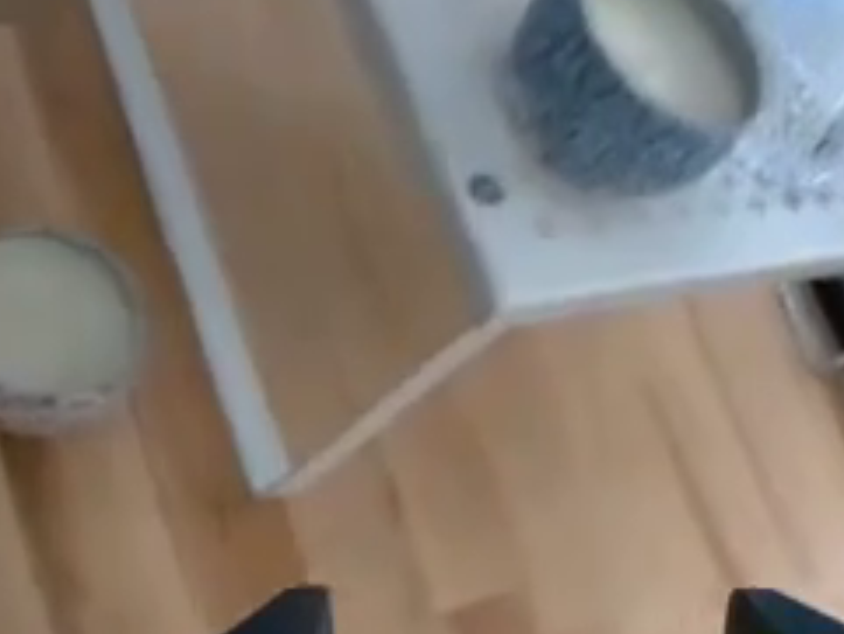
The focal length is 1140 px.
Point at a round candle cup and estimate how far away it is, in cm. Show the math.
Position in the image: (36, 317)
Opposite edges: (36, 232), (36, 432)
Span in pixels = 432 - 232 = 200 px
True span: about 6.2 cm
Depth = focal length * true span / span in pixels = 1140 * 6.2 / 200 = 35.3 cm
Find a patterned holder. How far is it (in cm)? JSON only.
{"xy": [618, 148], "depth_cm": 27.2}
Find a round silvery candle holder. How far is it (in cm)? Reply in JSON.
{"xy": [635, 33], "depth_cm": 27.0}
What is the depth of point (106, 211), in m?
0.400
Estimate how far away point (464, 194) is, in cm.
27.1
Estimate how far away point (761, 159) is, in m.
0.336
